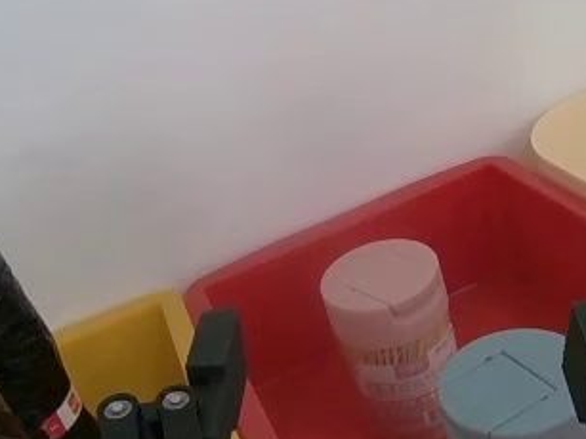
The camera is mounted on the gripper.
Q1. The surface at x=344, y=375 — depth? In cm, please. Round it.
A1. Approximately 36cm

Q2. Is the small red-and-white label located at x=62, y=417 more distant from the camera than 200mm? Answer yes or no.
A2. Yes

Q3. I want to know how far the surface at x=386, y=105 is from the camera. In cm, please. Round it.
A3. Approximately 38cm

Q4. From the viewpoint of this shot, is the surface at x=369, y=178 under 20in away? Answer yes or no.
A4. Yes

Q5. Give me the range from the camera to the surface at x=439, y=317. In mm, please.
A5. Approximately 292mm

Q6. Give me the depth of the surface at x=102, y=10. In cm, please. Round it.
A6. Approximately 34cm

